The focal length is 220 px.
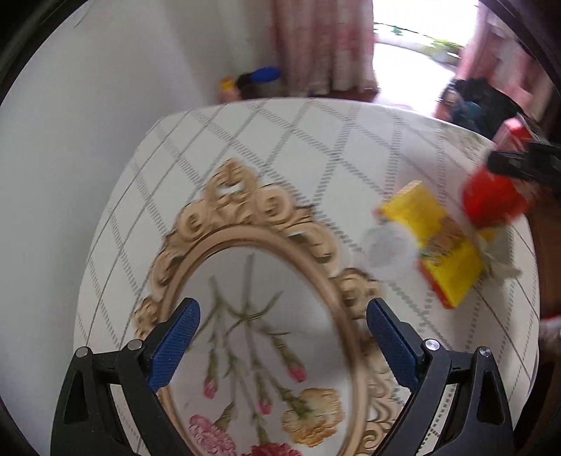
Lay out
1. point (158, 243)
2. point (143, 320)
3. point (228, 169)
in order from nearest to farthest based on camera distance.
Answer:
point (143, 320)
point (158, 243)
point (228, 169)

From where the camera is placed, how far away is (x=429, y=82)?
0.976 meters

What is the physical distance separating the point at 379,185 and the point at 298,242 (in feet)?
0.305

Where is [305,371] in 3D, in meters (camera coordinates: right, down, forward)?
(0.017, 0.095, 0.130)

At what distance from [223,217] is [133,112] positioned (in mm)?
506

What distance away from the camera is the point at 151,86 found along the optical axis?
0.419 meters

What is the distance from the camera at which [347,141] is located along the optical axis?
0.665ft

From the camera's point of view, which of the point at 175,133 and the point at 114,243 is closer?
the point at 114,243

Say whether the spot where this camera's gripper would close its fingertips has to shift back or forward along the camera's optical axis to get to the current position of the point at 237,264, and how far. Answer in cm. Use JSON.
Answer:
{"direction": "forward", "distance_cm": 3.6}

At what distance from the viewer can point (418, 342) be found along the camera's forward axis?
67 mm

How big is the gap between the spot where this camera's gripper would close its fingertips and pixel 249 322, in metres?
0.041

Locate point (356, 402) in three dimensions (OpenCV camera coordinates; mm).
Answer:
(54, 119, 115)

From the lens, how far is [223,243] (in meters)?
0.176

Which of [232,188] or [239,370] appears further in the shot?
[232,188]

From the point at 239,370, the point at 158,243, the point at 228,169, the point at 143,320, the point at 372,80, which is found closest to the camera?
the point at 239,370

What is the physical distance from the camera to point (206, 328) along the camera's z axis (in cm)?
15.0

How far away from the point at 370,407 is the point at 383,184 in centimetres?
18.8

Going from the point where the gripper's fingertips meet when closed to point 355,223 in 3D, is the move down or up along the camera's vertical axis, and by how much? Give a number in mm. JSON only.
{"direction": "up", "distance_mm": 46}

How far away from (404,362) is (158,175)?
0.923 feet

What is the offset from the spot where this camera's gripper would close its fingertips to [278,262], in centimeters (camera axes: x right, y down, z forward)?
(-0.3, -1.6, 3.3)

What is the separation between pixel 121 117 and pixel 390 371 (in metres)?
0.668

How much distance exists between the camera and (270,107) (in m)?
0.241

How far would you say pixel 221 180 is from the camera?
0.202 metres

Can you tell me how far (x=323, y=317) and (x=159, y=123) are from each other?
0.359 metres

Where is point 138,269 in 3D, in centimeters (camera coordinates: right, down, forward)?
(-14.3, 3.2, 17.7)

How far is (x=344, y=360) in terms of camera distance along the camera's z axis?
129 millimetres

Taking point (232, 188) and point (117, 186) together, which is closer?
point (232, 188)
